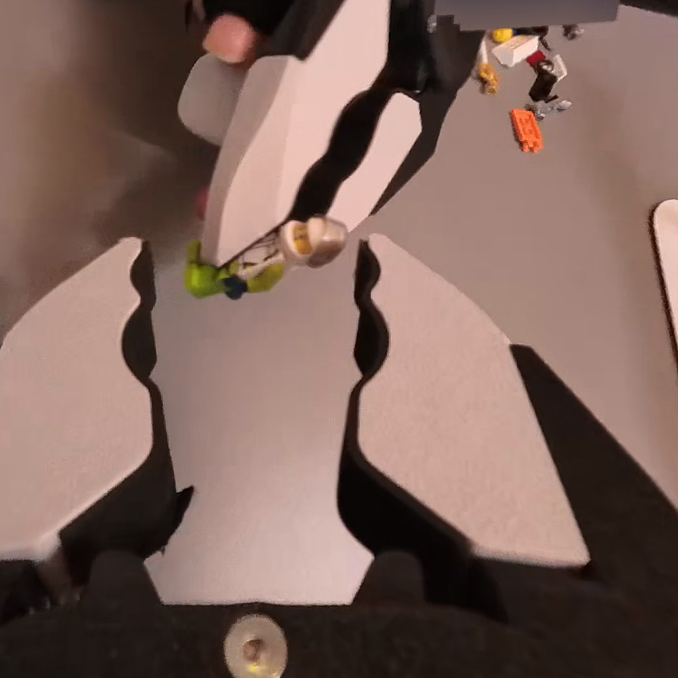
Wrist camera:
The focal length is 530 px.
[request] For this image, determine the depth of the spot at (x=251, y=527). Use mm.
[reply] It's 217 millimeters away.
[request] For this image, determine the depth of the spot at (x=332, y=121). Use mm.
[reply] It's 141 millimeters away.
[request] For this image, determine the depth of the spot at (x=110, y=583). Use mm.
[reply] It's 58 millimeters away.
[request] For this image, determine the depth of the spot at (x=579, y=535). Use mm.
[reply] It's 72 millimeters away.
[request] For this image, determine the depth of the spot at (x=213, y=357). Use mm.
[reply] It's 225 millimeters away.
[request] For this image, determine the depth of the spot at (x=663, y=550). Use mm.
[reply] It's 72 millimeters away.
